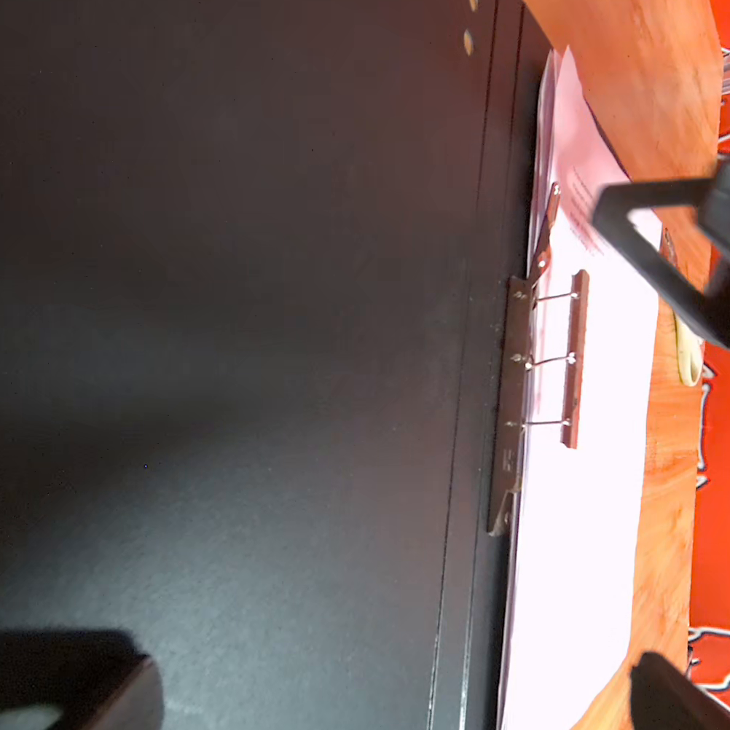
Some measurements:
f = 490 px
<question>The metal clip at 578,372, left of the hand or right of it? Reply in plain English.</question>
<answer>Relative to the end effector, the metal clip at 578,372 falls on the right.</answer>
<question>Along the direction of approach, how far does the metal clip at 578,372 lie ahead of the tips? Reply in plain English.</question>
<answer>Along the gripper's pointing direction, the metal clip at 578,372 lies ahead of the fingertips by 16.2cm.</answer>
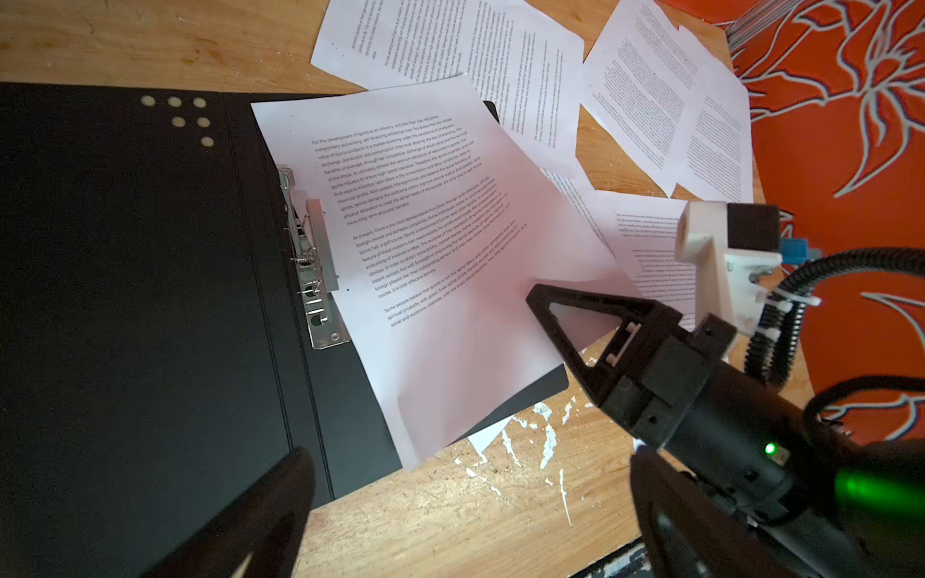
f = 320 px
<question>The open folder at 125,300, left of the hand or right of it? Reply in plain English.</question>
<answer>Relative to the end effector, the open folder at 125,300 falls on the left.</answer>
<question>Along the direction of approach, how far does the open folder at 125,300 lie ahead of the tips? Reply in plain English.</question>
<answer>Along the gripper's pointing direction, the open folder at 125,300 lies ahead of the fingertips by 12.5cm.</answer>
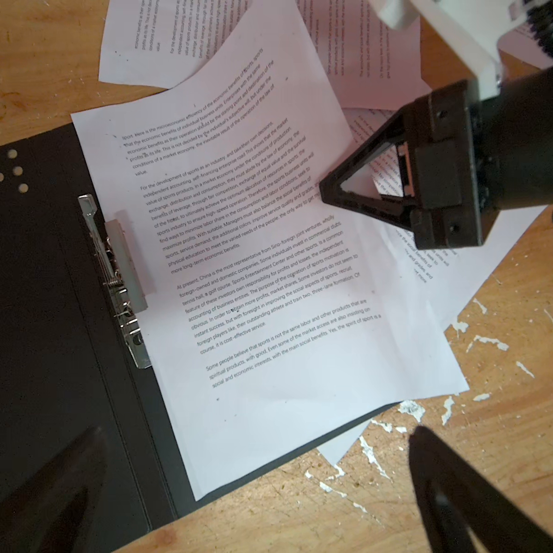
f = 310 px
<question>The clip at 117,273, left of the hand or right of it? Reply in plain English.</question>
<answer>Relative to the end effector, the clip at 117,273 falls on the left.</answer>
<question>Along the direction of approach, how far does the clip at 117,273 lie ahead of the tips? Reply in plain English.</question>
<answer>Along the gripper's pointing direction, the clip at 117,273 lies ahead of the fingertips by 16.1cm.</answer>
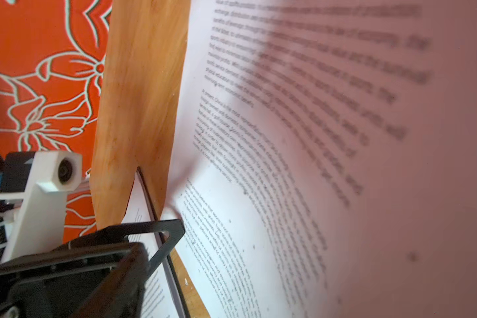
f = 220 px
<question>The bowed sheet at 326,140, left of the hand or right of it? Reply in plain English.</question>
<answer>Relative to the end effector, the bowed sheet at 326,140 falls on the right.</answer>
<question>Along the direction of approach, how far does the bowed sheet at 326,140 lie ahead of the tips? Reply in plain English.</question>
<answer>Along the gripper's pointing direction, the bowed sheet at 326,140 lies ahead of the fingertips by 2.6cm.</answer>
